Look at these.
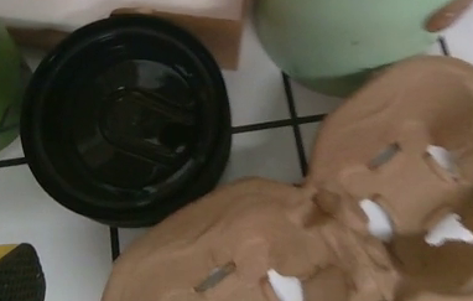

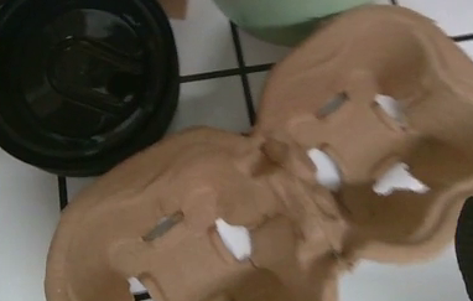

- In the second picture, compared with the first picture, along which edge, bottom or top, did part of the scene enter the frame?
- bottom
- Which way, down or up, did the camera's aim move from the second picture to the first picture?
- up
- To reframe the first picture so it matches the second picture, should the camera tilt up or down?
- down
